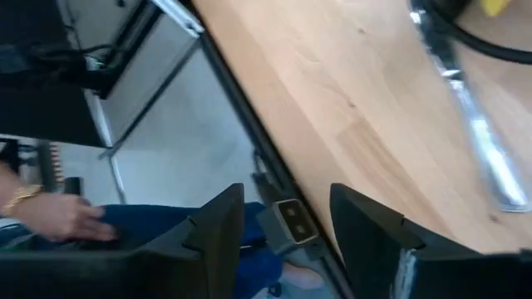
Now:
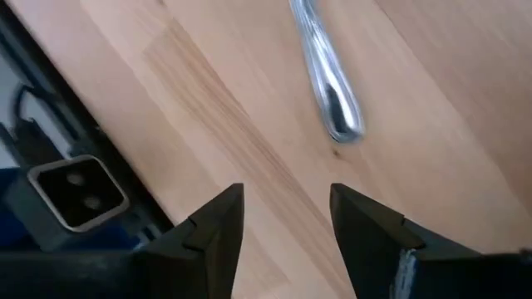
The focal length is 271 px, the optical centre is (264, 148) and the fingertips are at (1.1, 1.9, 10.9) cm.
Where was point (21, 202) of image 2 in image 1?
[266, 221]
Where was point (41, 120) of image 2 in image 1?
[267, 173]
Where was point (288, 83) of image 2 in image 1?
[451, 160]
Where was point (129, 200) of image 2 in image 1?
[316, 233]
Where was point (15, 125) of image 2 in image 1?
[259, 176]
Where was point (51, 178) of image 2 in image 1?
[282, 209]
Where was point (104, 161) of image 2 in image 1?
[303, 203]
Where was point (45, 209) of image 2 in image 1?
[279, 227]
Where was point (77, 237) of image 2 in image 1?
[295, 248]
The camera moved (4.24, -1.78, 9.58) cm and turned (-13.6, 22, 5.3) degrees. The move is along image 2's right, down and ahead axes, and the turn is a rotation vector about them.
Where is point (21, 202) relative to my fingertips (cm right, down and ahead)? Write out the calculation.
In image 1: (266, 221)
Lens distortion: small
With the camera's turn undone = (266, 221) rotated by (13.6, -22, -5.3) degrees = (163, 161)
Parallax in x = 163 - 21 = 142 px
Pixels from centre = 163 - 264 = -101 px
Depth = (focal length * move right - pixels from centre * move ahead) / parallax = (271 * 4.24 - (-101) * 9.58) / 142 = (1149.04 - (-967.58)) / 142 = 2116.62 / 142 = 14.9 cm
Right of the camera = (x - centre x) * depth / focal length = (21 - 264) * 14.9 / 271 = -13.4 cm
Down from the camera = (y - centre y) * depth / focal length = (202 - 148) * 14.9 / 271 = 3.0 cm
From the fingertips = (right, down, depth) - fingertips = (-13.4, 3.0, 14.9) - (1.1, 1.9, 10.9) = (-14.5, 1.1, 4.0) cm
Between the fingers? no
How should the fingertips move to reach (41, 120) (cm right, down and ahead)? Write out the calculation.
In image 1: (267, 173)
Lens distortion: small
With the camera's turn undone = (267, 173) rotated by (13.6, -22, -5.3) degrees = (157, 112)
Parallax in x = 157 - 41 = 116 px
Pixels from centre = 157 - 264 = -107 px
Depth = (focal length * move right - pixels from centre * move ahead) / parallax = (271 * 4.24 - (-107) * 9.58) / 116 = (1149.04 - (-1025.06)) / 116 = 2174.1 / 116 = 18.7 cm
Right of the camera = (x - centre x) * depth / focal length = (41 - 264) * 18.7 / 271 = -15.4 cm
Down from the camera = (y - centre y) * depth / focal length = (120 - 148) * 18.7 / 271 = -1.9 cm
From the fingertips = (right, down, depth) - fingertips = (-15.4, -1.9, 18.7) - (1.1, 1.9, 10.9) = (-16.5, -3.8, 7.8) cm
Between the fingers? no
